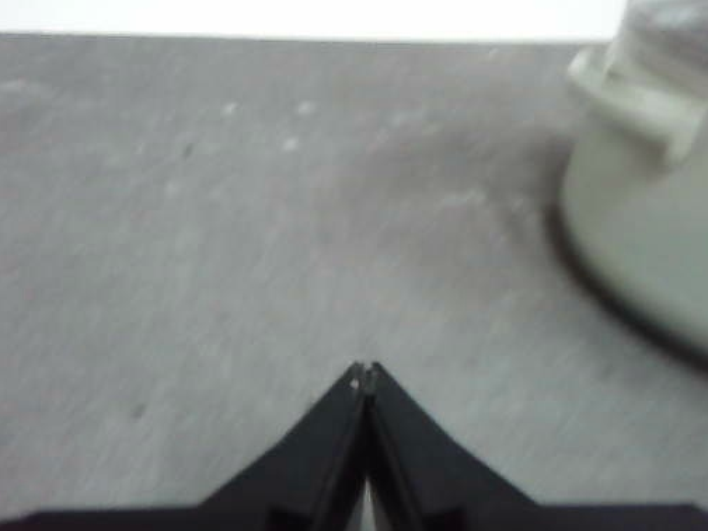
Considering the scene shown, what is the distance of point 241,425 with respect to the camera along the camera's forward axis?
0.905ft

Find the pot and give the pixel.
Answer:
(698, 199)

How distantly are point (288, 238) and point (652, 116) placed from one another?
0.212 m

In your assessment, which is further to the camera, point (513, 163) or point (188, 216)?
point (513, 163)

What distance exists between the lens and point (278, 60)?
2.102ft

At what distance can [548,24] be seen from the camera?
73.3 cm

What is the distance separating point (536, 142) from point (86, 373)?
387mm

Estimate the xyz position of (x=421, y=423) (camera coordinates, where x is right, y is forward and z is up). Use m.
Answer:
(0.011, 0.101, -0.025)

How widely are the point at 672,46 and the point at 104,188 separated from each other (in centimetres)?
34.1

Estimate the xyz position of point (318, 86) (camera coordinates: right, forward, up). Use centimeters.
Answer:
(-3.3, 59.5, 16.8)

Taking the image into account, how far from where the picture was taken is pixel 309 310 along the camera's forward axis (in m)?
0.338

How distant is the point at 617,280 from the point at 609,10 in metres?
0.528

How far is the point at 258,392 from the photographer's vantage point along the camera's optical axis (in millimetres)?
290

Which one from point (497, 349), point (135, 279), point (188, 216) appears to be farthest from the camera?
point (188, 216)

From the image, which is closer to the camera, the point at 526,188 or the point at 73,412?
the point at 73,412

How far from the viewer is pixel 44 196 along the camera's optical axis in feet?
1.351

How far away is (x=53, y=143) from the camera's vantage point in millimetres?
470

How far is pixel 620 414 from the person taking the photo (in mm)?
294
